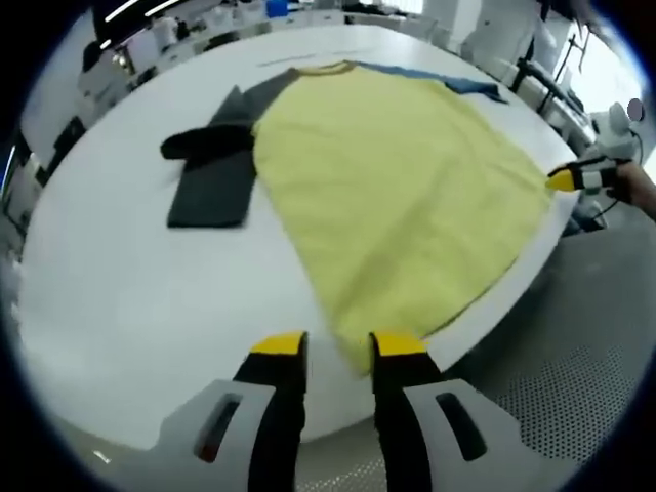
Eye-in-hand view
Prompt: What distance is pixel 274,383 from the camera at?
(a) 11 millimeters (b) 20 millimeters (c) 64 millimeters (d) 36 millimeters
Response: (c)

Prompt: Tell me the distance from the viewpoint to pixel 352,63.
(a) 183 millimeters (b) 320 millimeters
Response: (b)

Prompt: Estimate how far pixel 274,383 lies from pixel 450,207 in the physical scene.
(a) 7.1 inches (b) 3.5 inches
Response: (a)

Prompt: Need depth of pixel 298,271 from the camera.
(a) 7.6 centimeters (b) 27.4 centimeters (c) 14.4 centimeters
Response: (c)

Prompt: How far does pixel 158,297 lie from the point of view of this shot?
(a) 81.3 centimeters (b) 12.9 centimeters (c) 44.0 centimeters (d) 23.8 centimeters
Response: (b)

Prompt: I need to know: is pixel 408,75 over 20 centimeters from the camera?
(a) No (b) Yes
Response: (b)

